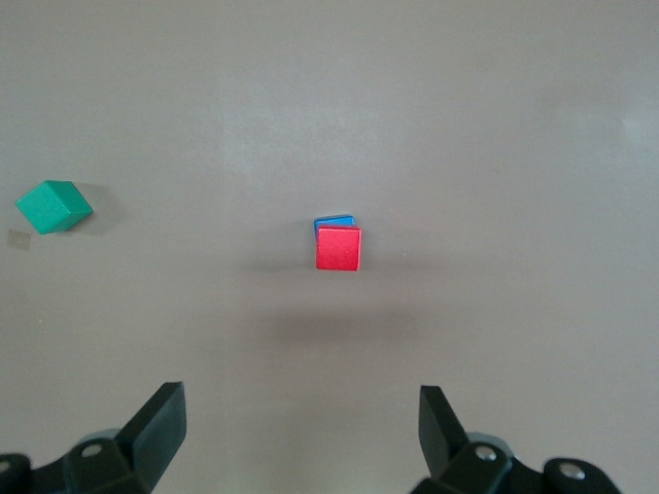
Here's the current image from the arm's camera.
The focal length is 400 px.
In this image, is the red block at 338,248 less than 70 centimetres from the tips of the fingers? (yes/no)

yes

